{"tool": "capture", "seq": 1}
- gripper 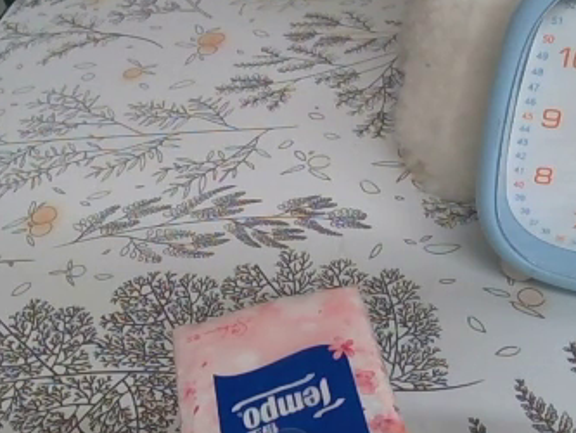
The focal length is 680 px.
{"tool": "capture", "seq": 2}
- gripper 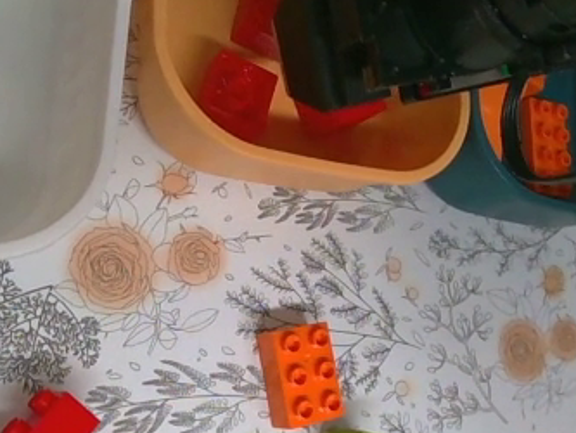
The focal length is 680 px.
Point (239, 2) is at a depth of 0.364 m.
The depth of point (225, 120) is 0.332 m.
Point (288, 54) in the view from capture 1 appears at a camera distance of 0.320 m.
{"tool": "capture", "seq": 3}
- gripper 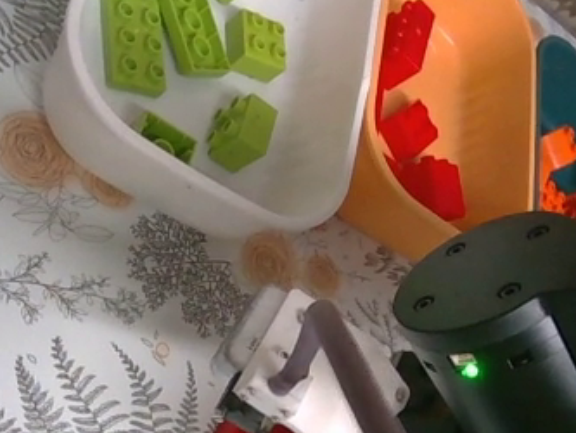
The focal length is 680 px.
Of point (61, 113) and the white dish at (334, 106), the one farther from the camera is the white dish at (334, 106).
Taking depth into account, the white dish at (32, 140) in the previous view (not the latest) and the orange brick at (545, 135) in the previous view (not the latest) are 0.317 m apart.
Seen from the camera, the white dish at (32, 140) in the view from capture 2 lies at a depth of 0.300 m.
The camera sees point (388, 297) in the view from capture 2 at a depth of 0.380 m.
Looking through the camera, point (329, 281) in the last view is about 0.426 m away.
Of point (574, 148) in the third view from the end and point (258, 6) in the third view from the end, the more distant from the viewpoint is point (258, 6) in the third view from the end.
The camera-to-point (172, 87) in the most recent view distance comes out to 0.385 m.
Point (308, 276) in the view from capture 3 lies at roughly 0.416 m from the camera.
